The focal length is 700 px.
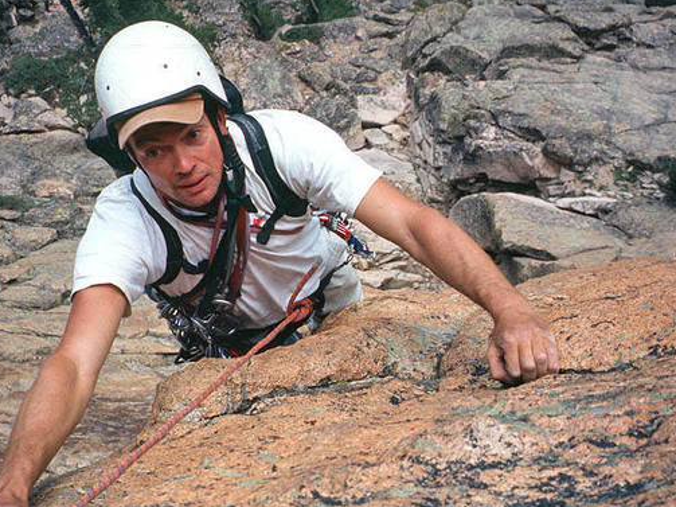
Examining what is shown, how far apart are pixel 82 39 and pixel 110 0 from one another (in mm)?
1863

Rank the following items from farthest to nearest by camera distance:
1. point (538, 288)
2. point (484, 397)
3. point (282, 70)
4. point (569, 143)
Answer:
point (282, 70) → point (569, 143) → point (538, 288) → point (484, 397)

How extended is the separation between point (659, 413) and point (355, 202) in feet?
4.46

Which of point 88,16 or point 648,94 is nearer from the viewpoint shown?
point 648,94

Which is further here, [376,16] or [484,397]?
[376,16]

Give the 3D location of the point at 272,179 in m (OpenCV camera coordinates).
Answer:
(-0.28, -0.31, 2.90)

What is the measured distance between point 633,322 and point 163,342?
4.86 m

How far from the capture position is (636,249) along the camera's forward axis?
6827mm

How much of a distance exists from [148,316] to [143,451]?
5.07 meters

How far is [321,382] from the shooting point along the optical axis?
257 centimetres

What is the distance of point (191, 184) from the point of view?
8.75 feet

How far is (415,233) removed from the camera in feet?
8.61

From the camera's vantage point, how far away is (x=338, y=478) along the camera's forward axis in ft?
5.48

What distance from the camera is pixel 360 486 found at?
165cm

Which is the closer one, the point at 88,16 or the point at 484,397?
the point at 484,397

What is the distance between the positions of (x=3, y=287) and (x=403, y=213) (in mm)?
5907

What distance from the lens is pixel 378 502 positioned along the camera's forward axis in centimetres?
158

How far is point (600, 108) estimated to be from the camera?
32.4ft

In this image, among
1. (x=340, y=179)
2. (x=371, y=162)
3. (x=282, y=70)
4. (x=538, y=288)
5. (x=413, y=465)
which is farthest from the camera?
(x=282, y=70)

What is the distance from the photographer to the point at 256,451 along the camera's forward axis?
201cm

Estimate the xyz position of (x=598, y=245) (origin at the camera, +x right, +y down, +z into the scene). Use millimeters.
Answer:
(2717, -81, 7619)

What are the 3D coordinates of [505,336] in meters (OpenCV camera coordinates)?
(0.52, 0.26, 2.23)

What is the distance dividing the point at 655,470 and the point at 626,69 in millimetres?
10997
